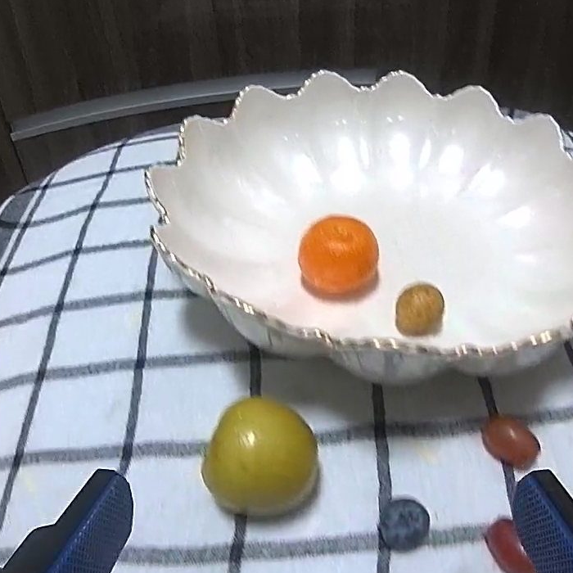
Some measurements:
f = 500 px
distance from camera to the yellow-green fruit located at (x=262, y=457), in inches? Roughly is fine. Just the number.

7

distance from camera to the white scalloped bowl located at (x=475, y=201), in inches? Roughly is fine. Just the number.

14

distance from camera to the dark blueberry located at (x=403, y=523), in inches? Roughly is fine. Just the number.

7

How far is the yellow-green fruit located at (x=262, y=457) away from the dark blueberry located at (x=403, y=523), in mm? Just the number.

63

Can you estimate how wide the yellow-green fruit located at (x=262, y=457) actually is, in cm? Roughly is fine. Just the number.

4

